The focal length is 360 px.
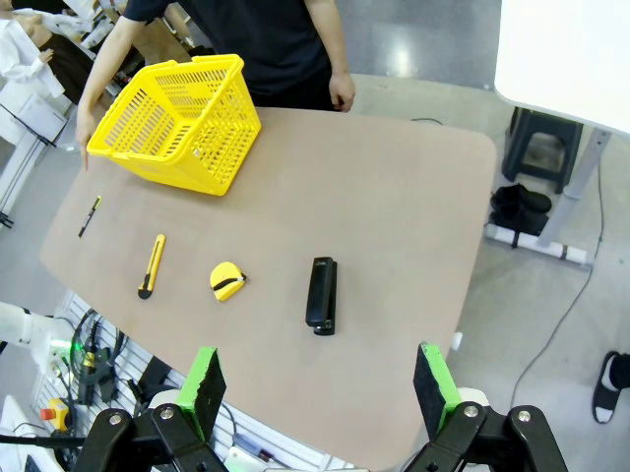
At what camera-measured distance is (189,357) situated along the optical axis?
1.982 feet

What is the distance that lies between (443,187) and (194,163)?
430 mm

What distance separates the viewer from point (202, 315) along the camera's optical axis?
628mm

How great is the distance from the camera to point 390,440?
45.0 centimetres

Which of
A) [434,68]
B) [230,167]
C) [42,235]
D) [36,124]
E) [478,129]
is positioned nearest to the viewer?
[230,167]

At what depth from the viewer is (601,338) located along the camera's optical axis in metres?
1.09

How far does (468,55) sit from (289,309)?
2034 mm

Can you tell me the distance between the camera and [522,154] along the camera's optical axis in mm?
1310

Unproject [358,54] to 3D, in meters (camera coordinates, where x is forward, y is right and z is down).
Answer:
(2.099, 0.285, -1.246)

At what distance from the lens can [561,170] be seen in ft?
4.20

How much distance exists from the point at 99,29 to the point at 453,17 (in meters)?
2.72

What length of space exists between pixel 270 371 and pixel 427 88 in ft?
5.98

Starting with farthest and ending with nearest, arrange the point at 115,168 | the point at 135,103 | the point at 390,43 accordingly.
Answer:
the point at 390,43 → the point at 115,168 → the point at 135,103

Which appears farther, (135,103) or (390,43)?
(390,43)

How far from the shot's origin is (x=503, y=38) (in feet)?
2.23

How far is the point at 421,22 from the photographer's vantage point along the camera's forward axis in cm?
206.4

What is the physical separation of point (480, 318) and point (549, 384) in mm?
412

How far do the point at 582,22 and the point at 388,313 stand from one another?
94.0 cm

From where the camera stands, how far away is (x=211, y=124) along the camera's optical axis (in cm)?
60.7

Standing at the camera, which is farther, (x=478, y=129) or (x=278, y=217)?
(x=478, y=129)

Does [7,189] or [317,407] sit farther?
[7,189]

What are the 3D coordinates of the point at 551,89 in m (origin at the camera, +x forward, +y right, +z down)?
(0.587, 0.499, -0.328)

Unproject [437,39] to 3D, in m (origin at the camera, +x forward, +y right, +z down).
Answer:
(1.955, 0.792, -1.330)
